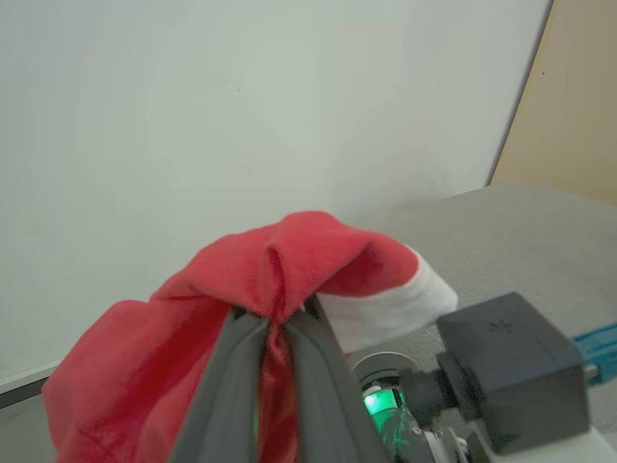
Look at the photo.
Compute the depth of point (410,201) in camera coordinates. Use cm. 132.1
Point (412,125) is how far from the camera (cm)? 112.9
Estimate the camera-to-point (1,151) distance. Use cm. 43.9
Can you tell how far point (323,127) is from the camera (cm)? 87.2
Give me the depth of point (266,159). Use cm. 78.8
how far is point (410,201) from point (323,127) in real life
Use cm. 58.6
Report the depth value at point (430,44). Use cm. 101.8
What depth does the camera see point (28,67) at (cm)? 42.9
